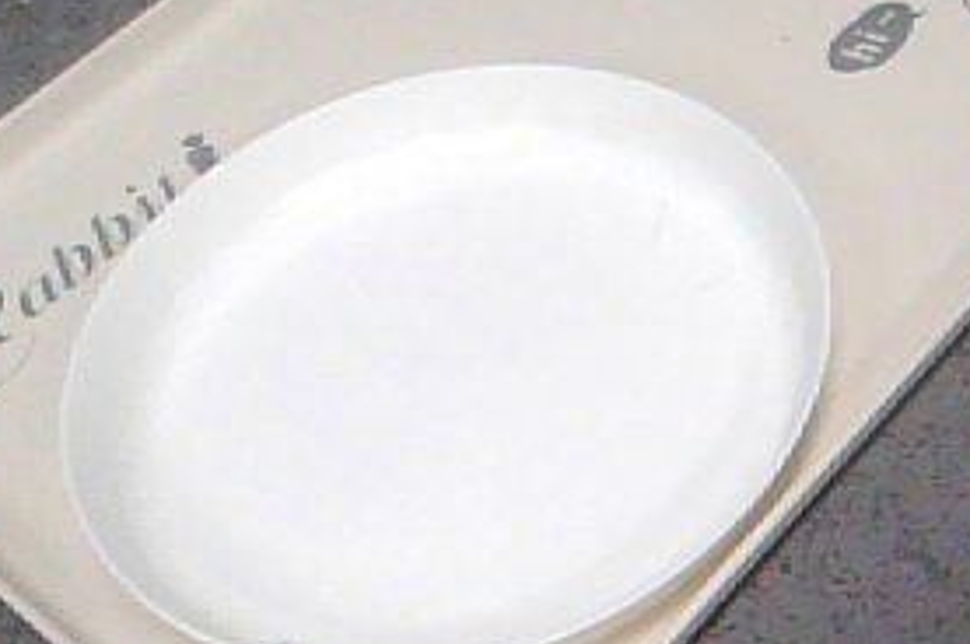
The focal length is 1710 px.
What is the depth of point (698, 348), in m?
0.409
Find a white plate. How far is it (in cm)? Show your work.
Location: (463, 358)
Endpoints: (92, 540), (805, 207)
Span in the image = √((805 − 92)² + (540 − 207)²) = 787 px
Real span ≈ 18.2 cm
Distance from the camera = focal length × real span ÷ span in the image = 1710 × 18.2 ÷ 787 = 39.5 cm
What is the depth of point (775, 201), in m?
0.421
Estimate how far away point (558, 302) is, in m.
0.426
